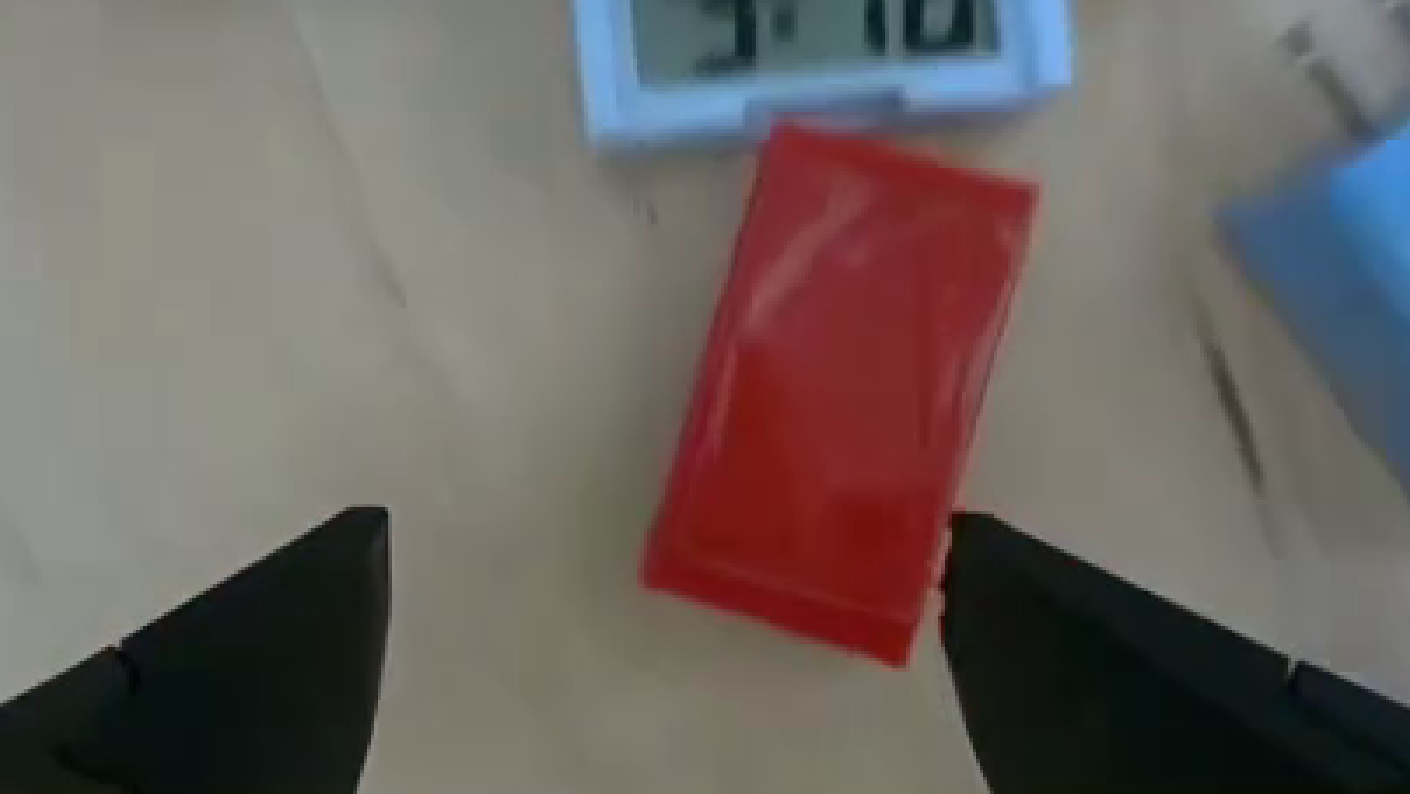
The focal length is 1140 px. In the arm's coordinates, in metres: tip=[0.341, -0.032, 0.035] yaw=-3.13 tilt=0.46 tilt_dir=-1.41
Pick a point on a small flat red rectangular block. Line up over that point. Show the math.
Small flat red rectangular block: at (841, 393)
Spot straight below the gripper: (657, 544)
Gap right in the picture ≈ 0.022 m
Gap up in the picture ≈ 0.019 m
Picture right, in the arm's axes = (cos(yaw), sin(yaw)) = (cos(-3.13), sin(-3.13)) = (-1.000, -0.012)
Picture up, in the arm's axes = (-sin(yaw), cos(yaw)) = (0.012, -1.000)
Move = gap right · picture right + gap up · picture up = 0.022 · (-1.000, -0.012) + 0.019 · (0.012, -1.000) = (-0.022, -0.019) m
Target = tip + move = (0.341, -0.032) + (-0.022, -0.019) = (0.319, -0.051) m
Length of the move = √((-0.022)² + (-0.019)²) = 0.029 m
Already lined up (within 0.02 m)? 0.029 ≥ 0.02, so no
